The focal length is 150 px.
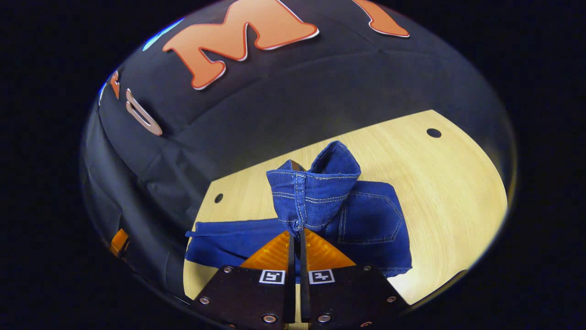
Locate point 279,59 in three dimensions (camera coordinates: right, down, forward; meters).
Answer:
(-0.034, -0.283, 0.243)

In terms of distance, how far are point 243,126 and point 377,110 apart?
1.401 feet

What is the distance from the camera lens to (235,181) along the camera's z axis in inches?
23.27

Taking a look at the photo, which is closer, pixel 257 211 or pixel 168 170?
pixel 257 211

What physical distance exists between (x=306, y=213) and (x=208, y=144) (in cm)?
47.9

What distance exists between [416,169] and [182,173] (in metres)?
0.93

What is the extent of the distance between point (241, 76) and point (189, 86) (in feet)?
0.53

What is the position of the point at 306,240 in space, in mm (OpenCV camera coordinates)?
(11, 69, 111)

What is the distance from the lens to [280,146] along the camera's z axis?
0.50 metres

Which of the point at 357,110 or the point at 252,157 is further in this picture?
the point at 252,157

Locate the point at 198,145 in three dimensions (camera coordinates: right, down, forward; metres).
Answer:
(-0.352, -0.097, 0.454)

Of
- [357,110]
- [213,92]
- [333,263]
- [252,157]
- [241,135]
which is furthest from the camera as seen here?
[252,157]

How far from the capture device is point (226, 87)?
0.951 feet

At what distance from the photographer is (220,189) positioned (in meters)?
0.60

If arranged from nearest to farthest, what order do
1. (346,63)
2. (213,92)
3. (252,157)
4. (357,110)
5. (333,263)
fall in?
(333,263)
(346,63)
(213,92)
(357,110)
(252,157)

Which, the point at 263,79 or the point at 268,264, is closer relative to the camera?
the point at 268,264

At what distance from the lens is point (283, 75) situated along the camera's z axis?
0.926 ft

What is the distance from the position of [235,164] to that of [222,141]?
14.0cm

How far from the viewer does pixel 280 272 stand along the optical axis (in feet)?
0.21

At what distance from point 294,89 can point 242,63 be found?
15.2 centimetres

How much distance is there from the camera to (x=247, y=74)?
0.27 meters

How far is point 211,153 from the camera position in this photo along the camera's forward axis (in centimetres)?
49.2

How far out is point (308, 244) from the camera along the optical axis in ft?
0.34
